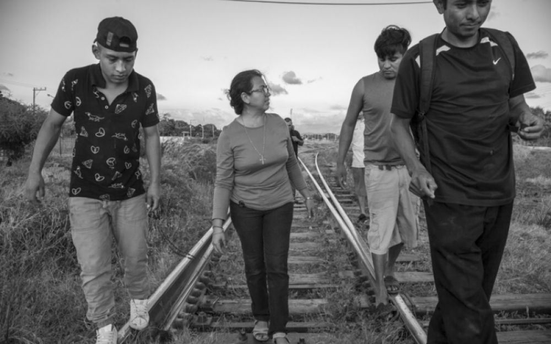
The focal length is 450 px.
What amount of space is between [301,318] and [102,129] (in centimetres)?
219

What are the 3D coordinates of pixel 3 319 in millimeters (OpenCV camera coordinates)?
(-1886, 1024, 3150)

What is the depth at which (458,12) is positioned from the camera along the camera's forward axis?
2.40 meters

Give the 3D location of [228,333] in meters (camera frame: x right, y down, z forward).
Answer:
(-0.36, 1.23, 3.46)

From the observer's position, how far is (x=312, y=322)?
3611 millimetres

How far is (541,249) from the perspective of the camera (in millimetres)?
5621

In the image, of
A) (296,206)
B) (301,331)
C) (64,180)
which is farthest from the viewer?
(296,206)

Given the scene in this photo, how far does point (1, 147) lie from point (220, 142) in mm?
29482

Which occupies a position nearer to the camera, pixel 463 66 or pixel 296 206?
pixel 463 66

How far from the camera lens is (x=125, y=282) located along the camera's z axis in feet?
11.0

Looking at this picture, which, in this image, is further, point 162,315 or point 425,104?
point 162,315

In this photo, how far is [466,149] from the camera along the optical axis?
2.45m

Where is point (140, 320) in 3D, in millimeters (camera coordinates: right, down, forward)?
(-954, 1053, 3215)

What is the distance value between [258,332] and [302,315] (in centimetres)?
55

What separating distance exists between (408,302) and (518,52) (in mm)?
2268

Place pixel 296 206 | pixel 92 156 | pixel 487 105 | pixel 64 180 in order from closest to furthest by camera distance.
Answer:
pixel 487 105
pixel 92 156
pixel 64 180
pixel 296 206

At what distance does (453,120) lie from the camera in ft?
8.05

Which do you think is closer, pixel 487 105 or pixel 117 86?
pixel 487 105

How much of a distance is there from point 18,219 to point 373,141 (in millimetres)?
3664

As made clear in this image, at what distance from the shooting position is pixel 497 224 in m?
2.58

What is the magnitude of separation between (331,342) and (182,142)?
11.4 m

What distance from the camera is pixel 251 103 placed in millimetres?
3281

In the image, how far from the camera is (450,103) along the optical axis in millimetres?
2451
